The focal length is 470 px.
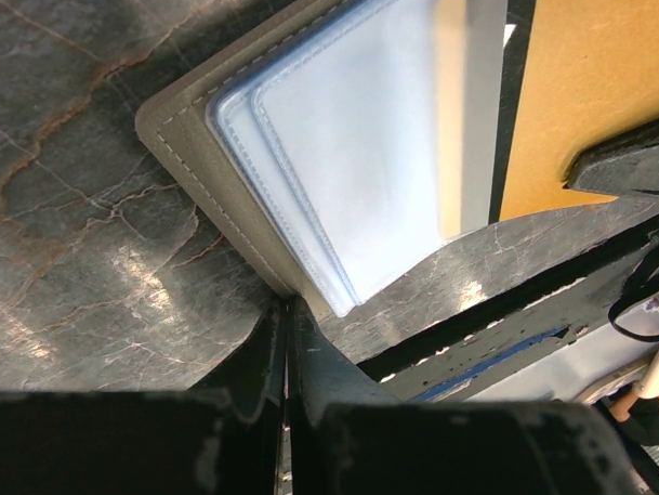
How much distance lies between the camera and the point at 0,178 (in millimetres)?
78

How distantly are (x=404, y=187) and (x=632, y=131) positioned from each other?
0.059 m

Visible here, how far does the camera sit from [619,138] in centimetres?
12.4

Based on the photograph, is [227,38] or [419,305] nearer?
[227,38]

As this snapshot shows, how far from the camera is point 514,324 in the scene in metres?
0.279

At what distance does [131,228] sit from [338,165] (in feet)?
0.154

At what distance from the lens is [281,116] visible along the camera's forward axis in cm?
8.6

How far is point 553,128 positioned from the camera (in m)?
0.119

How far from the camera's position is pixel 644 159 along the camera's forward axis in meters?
0.121

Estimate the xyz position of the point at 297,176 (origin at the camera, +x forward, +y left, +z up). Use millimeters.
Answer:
(99, 7, 15)

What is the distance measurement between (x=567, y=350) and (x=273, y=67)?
379mm

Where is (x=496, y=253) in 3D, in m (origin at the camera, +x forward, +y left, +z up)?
(0.197, -0.067, -0.003)

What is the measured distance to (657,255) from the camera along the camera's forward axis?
29.4cm

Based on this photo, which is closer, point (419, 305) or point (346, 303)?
point (346, 303)

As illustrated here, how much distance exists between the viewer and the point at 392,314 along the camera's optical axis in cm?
19.5

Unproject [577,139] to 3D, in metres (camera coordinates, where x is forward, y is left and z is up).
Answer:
(0.124, -0.063, 0.028)

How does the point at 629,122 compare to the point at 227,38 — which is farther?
the point at 629,122

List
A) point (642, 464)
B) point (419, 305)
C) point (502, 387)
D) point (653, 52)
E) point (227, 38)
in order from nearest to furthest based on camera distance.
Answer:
point (227, 38) < point (653, 52) < point (419, 305) < point (502, 387) < point (642, 464)

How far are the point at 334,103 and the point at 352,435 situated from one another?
0.070 m

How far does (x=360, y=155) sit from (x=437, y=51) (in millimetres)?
25

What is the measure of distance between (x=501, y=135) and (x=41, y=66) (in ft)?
0.324

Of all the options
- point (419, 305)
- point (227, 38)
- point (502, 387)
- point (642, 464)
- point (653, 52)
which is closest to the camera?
point (227, 38)

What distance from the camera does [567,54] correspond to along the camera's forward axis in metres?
0.101
